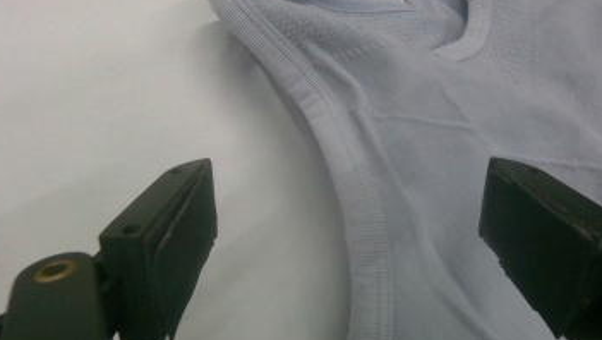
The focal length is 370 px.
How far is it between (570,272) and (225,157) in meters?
0.130

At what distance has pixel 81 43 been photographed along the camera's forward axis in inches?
6.86

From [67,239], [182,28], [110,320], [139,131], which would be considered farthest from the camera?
[182,28]

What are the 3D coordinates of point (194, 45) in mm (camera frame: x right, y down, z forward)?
(-54, -64, 190)

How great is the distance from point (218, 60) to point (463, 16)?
0.571 ft

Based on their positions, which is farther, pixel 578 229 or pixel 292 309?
pixel 292 309

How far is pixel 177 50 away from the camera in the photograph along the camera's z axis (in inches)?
7.30

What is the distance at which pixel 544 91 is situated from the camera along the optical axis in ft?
0.761

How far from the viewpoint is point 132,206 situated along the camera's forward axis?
7.6 cm

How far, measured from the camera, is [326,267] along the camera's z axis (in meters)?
0.152

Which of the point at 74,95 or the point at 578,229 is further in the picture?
the point at 74,95

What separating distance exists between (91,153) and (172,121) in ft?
0.113

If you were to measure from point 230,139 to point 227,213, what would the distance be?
3.5cm

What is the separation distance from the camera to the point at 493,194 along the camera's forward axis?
3.46 inches

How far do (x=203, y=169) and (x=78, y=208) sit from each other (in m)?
0.074

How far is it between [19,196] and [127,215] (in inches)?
3.71

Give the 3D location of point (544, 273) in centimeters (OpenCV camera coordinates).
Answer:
(4.8, 2.1, 7.2)

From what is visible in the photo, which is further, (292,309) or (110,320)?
(292,309)

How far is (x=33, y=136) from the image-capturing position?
149 mm

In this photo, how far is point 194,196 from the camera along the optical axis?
0.087m

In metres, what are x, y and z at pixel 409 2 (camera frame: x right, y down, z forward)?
(0.075, -0.116, 0.251)

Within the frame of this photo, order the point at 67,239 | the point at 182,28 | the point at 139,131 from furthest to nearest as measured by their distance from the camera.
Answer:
the point at 182,28 > the point at 139,131 > the point at 67,239

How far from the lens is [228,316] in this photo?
13.6 cm
